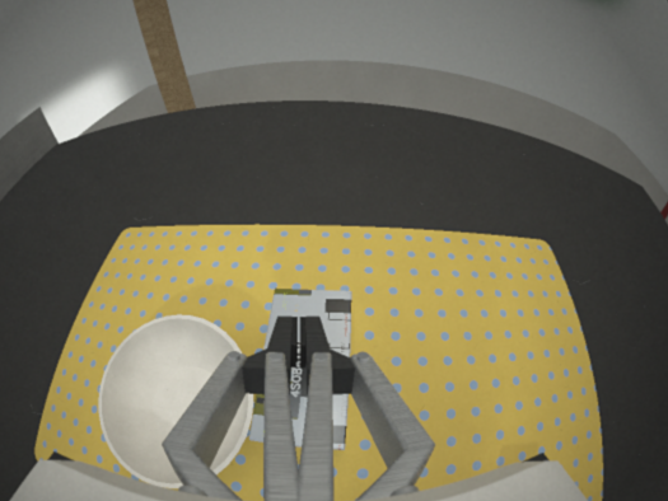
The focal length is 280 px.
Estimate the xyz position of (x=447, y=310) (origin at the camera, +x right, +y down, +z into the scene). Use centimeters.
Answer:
(9.4, 4.8, 21.4)

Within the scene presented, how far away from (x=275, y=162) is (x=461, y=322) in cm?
29.4

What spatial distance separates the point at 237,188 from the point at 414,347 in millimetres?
264

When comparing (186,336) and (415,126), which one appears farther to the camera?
(415,126)

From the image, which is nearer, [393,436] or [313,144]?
[393,436]

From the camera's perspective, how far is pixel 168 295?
22.3 cm

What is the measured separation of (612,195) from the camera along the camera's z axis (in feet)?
1.157

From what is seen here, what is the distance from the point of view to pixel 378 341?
0.199 meters

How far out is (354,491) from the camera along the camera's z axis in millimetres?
129

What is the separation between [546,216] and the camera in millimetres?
295

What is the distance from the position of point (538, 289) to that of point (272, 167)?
340 millimetres

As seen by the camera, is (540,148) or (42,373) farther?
(540,148)

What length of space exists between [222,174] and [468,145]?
1.240 feet

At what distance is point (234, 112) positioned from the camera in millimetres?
501

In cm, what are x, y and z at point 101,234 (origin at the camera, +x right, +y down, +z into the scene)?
(-30.8, -2.7, 28.2)

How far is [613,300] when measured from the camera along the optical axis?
21.2 centimetres

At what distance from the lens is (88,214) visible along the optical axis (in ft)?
1.033

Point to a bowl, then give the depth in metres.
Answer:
(162,393), 0.161 metres
